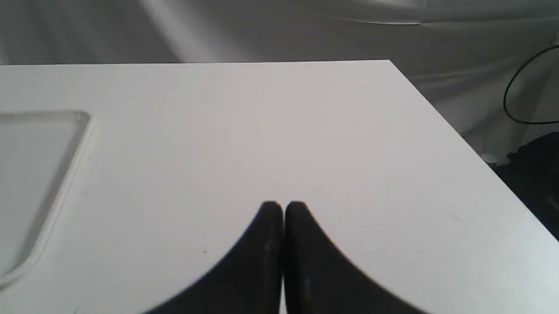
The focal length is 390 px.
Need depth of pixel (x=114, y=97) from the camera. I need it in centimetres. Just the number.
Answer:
54.7
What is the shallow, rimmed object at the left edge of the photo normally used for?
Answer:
Holding or carrying items
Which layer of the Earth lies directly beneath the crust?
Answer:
The mantle
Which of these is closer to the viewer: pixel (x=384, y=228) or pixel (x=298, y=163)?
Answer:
pixel (x=384, y=228)
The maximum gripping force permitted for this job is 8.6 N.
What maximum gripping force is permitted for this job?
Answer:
The maximum permitted gripping force is 8.6 N.
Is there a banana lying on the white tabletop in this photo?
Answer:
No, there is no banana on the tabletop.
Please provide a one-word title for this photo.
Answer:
Tabletop
